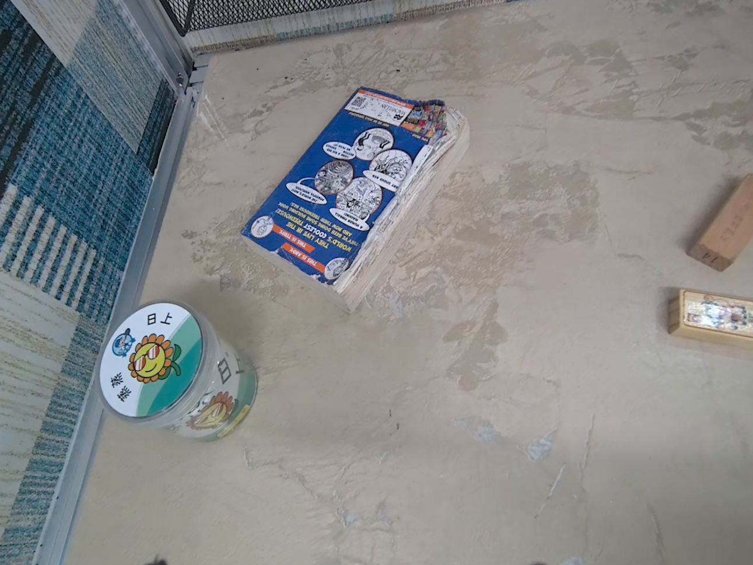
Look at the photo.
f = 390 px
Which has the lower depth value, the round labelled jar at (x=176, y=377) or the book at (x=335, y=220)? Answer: The round labelled jar.
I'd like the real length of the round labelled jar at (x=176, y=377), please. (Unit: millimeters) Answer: 108 millimeters.
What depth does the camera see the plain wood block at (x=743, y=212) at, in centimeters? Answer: 29.1 centimeters.
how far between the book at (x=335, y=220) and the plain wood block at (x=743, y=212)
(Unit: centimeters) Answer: 31.0 centimeters.
